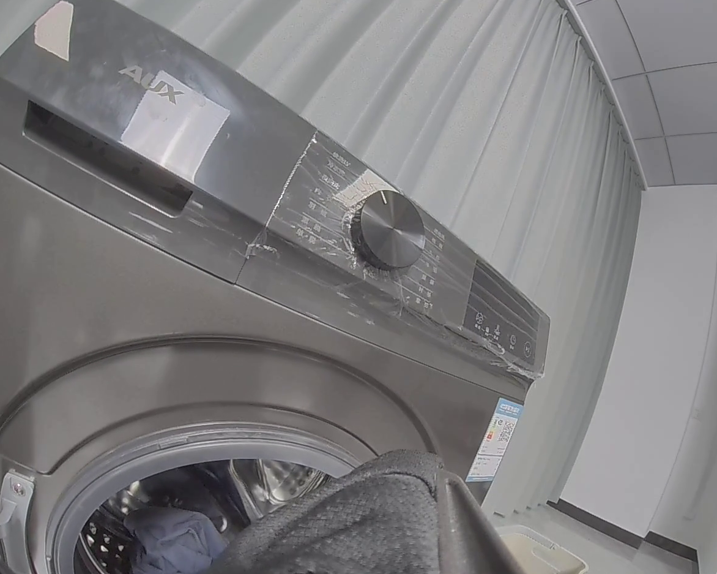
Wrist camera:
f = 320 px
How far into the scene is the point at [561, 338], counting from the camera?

It's roughly 4.7 ft from the lens.

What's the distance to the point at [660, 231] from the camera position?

Roughly 6.2 ft.

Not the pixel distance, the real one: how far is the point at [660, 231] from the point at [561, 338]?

~5.6 ft

